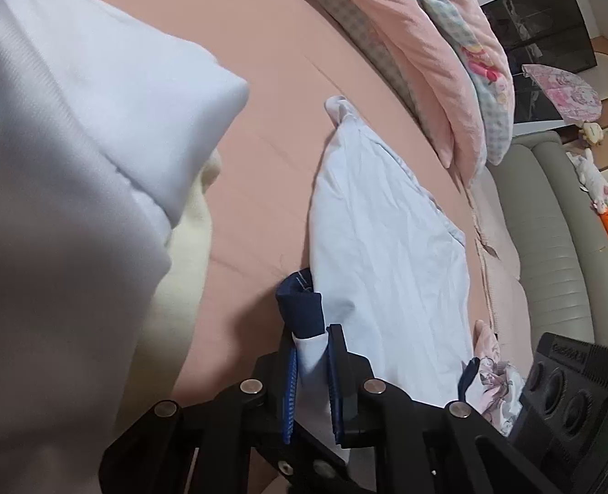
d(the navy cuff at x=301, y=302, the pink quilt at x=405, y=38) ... 63.3 centimetres
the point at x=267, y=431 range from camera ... 6.3 centimetres
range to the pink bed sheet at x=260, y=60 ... 24.9 centimetres
